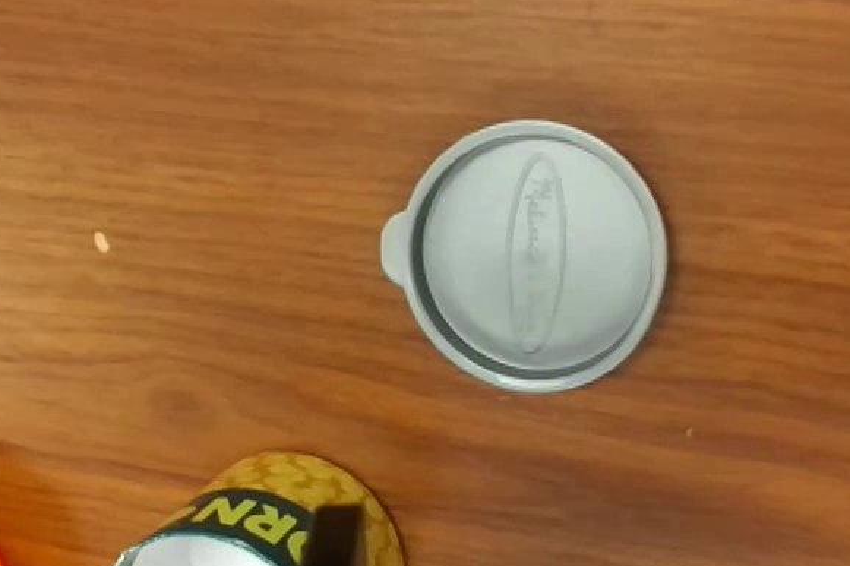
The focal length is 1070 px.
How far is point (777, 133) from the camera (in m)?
0.24
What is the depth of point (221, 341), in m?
0.30
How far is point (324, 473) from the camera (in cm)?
29.2
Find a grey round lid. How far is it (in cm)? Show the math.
Position in the image: (524, 239)
Endpoints: (437, 159), (629, 351)
Size in the image = √((629 - 437)² + (351 - 159)²) = 272 px
Physical size ≈ 6.5 cm
Distance from the camera = focal length · physical size / size in the image = 1070 · 6.5 / 272 = 25.6 cm
